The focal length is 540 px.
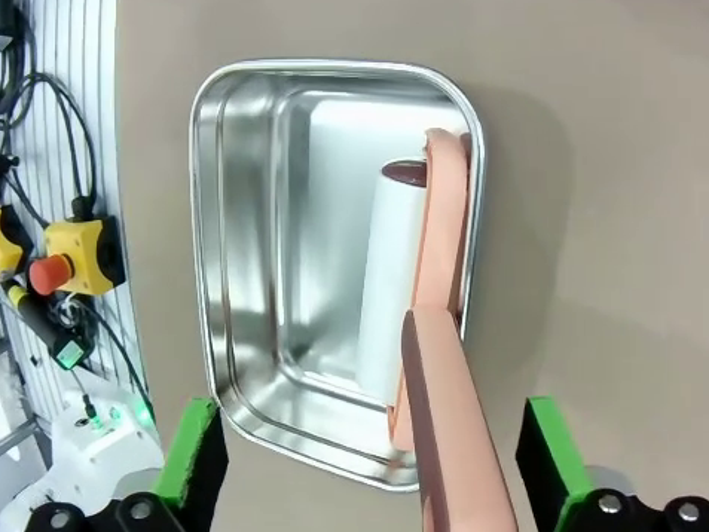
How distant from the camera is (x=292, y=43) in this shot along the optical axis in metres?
0.252

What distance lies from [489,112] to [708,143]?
3.73 inches

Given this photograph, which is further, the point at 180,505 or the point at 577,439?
the point at 577,439

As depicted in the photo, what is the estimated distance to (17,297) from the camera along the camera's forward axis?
65.8 cm

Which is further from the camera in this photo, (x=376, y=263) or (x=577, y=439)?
(x=577, y=439)

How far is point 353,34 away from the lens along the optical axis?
0.237 m

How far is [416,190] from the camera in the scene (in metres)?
0.196

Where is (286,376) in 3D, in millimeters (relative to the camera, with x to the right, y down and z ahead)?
(-39, 63, 302)

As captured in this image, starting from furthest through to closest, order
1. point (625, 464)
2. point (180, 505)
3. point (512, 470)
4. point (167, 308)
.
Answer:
point (167, 308) > point (512, 470) > point (625, 464) > point (180, 505)

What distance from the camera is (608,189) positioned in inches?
8.17

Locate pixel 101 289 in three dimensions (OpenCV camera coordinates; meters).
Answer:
(-0.278, 0.024, 0.551)

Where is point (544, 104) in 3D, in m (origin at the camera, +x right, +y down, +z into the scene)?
(0.079, -0.068, 0.209)

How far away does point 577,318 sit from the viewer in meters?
0.230

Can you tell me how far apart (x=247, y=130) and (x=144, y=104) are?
103 mm

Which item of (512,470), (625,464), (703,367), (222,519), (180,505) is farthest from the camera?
(222,519)

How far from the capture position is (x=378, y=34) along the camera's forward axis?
232 millimetres

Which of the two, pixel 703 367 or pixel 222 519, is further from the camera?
pixel 222 519

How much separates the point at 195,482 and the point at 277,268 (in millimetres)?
184

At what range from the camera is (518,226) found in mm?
230

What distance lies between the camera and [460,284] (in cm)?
19.3

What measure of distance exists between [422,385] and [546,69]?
0.464ft

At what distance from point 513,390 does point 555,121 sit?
0.130 metres

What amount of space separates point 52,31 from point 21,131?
15.0cm
